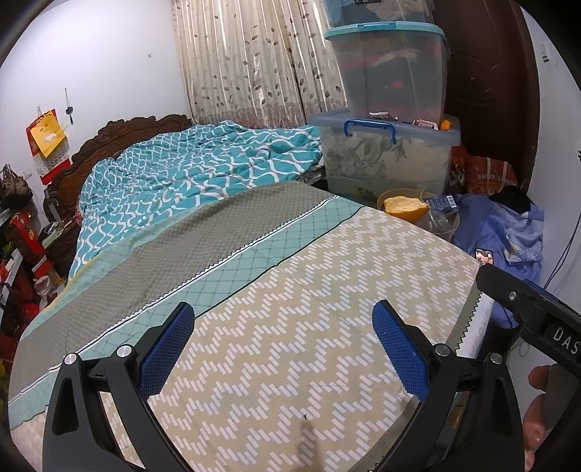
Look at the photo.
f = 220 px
- the surface at (360, 211) / the surface at (282, 52) distance: 134.9 centimetres.
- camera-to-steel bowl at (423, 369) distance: Not visible.
